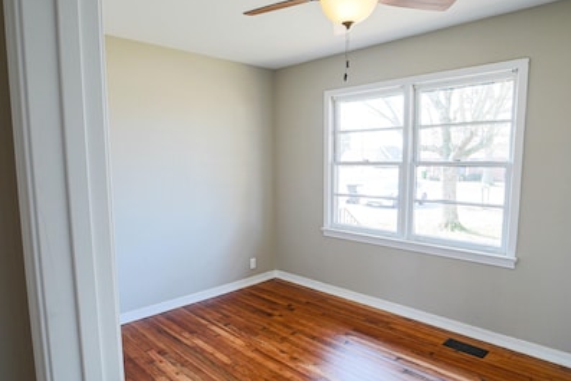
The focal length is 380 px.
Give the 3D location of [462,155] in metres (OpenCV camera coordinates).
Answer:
(1.48, -0.28, 3.23)

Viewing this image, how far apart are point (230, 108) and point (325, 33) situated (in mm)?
1382

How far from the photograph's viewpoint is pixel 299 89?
4.34 m

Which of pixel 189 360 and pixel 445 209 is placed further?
pixel 445 209

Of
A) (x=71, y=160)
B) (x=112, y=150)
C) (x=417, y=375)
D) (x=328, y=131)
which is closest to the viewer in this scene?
(x=71, y=160)

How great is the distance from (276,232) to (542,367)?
294 cm

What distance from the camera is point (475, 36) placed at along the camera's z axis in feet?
10.1

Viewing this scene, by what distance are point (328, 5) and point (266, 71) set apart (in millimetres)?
2678

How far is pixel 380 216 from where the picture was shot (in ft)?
12.6

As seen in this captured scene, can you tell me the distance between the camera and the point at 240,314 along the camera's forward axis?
364cm

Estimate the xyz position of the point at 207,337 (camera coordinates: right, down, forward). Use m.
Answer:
(-0.67, 1.26, 3.16)

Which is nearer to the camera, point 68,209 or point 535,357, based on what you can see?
point 68,209

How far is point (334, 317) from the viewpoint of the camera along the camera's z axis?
3575 millimetres

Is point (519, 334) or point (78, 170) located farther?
point (519, 334)

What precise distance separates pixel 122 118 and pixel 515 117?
3.22 metres

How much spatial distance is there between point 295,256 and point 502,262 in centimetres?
224

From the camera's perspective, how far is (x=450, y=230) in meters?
3.33

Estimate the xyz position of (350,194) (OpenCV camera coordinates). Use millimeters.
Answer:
(690, 54, 4068)

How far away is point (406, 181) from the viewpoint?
11.7 feet

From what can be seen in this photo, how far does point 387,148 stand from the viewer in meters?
3.75

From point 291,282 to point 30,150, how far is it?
4.13 meters

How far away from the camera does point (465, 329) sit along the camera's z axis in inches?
126

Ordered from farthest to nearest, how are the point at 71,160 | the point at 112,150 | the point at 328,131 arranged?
the point at 328,131
the point at 112,150
the point at 71,160
